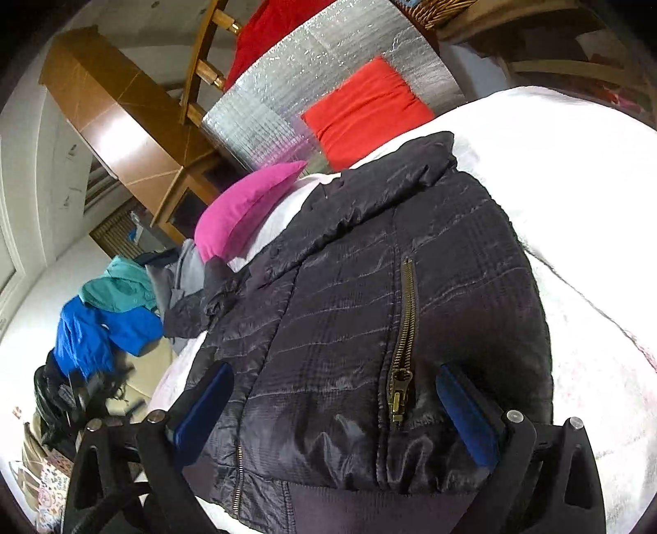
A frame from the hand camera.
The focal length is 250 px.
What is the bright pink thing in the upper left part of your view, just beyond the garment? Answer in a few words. A pink cushion or pillow
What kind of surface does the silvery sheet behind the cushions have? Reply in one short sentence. It has a shiny, crinkled surface like metallic foil.
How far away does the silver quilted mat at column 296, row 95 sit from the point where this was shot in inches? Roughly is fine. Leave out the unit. 29
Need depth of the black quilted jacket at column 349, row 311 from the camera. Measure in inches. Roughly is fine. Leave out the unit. 8
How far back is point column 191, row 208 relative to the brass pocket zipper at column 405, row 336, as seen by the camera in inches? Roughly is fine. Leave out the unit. 32
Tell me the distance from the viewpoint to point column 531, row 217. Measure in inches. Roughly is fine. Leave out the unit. 6
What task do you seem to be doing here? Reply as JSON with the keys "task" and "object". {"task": "handling or folding clothing on a bed", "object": "jacket"}
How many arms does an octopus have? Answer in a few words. Eight arms
